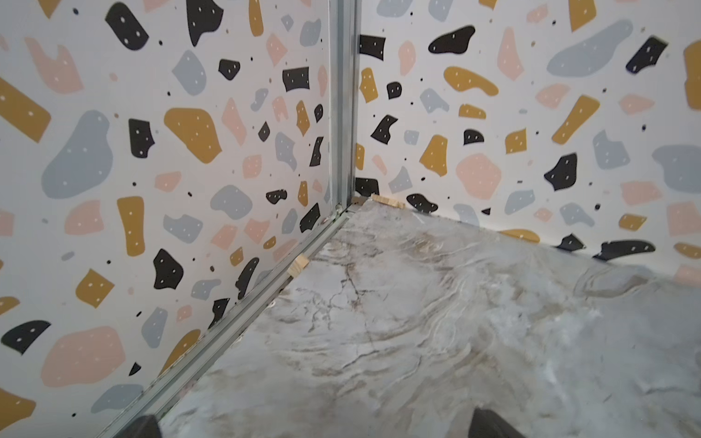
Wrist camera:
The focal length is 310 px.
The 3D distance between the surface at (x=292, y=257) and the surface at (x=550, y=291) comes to 32 centimetres.
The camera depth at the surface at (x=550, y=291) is 36 centimetres.
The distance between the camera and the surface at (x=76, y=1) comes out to 20 centimetres.
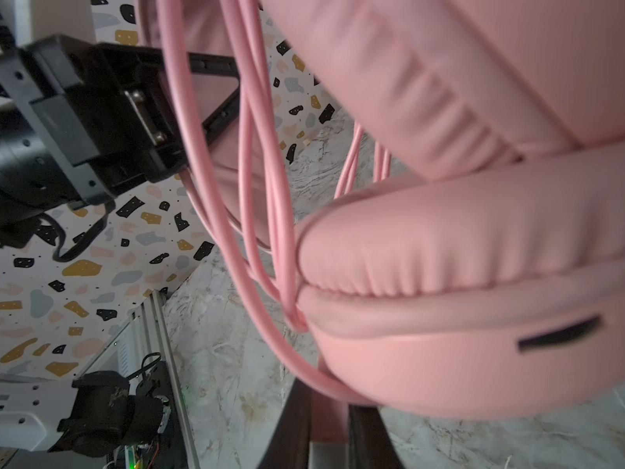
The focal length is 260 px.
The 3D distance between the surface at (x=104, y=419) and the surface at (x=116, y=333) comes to 37 centimetres.
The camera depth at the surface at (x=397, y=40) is 4 centimetres.
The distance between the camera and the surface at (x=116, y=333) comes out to 69 centimetres.
